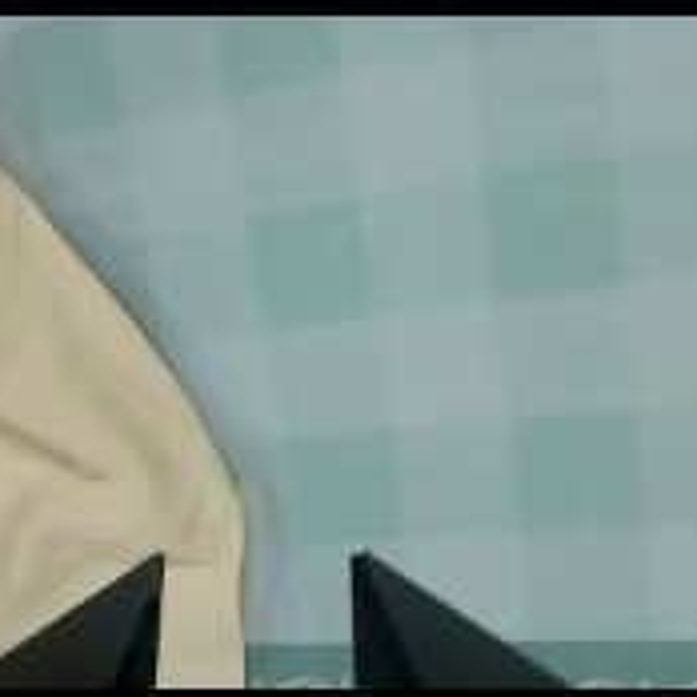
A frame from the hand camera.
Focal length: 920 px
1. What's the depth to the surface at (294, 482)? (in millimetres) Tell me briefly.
In this image, the depth of the surface at (294, 482) is roughly 332 millimetres.
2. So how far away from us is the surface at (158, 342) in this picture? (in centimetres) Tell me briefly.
The range from the camera to the surface at (158, 342) is 34.0 centimetres.
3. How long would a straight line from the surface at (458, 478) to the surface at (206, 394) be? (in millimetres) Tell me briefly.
Going straight from the surface at (458, 478) to the surface at (206, 394) covers 96 millimetres.
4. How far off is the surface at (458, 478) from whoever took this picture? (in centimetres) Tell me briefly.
The surface at (458, 478) is at a depth of 31.6 centimetres.
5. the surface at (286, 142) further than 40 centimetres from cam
No
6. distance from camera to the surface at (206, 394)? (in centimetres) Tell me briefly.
The surface at (206, 394) appears at a camera distance of 33.6 centimetres.
